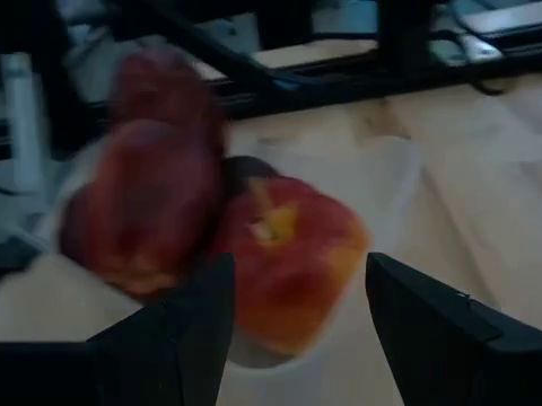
Farther one, pixel (333, 73) or the fruits at (283, 259)?
1. the fruits at (283, 259)
2. pixel (333, 73)
=> 2
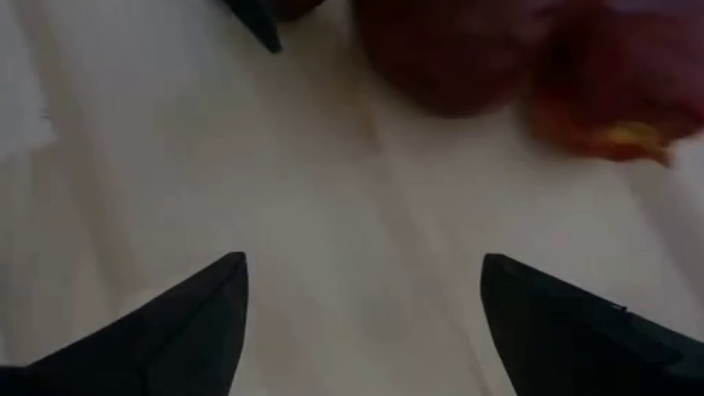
Farther one, pixel (568, 106) or the fruits at (455, 27)?
1. pixel (568, 106)
2. the fruits at (455, 27)
=> 1
